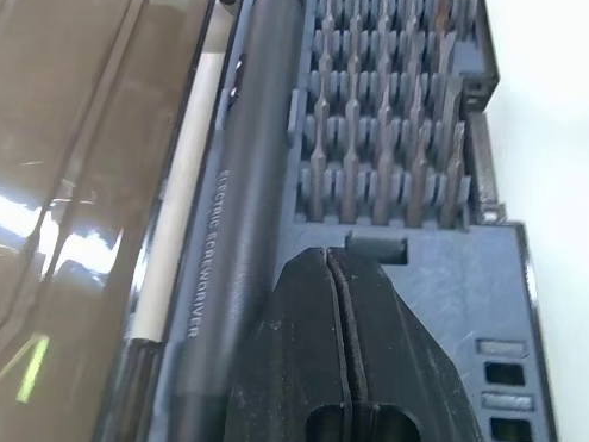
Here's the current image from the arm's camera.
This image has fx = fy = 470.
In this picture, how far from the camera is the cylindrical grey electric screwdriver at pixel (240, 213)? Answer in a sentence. From where the picture was taken, the cylindrical grey electric screwdriver at pixel (240, 213) is about 10 cm away.
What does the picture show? A black gripper is over an open case holding a dark grey electric screwdriver and rows of metal screwdriver bits.
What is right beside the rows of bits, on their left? The electric screwdriver
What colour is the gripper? Black
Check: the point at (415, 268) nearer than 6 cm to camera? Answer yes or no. no
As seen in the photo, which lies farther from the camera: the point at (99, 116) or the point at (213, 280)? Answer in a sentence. Comparing how far the point at (99, 116) and the point at (213, 280) are from the camera, the farther is the point at (99, 116).
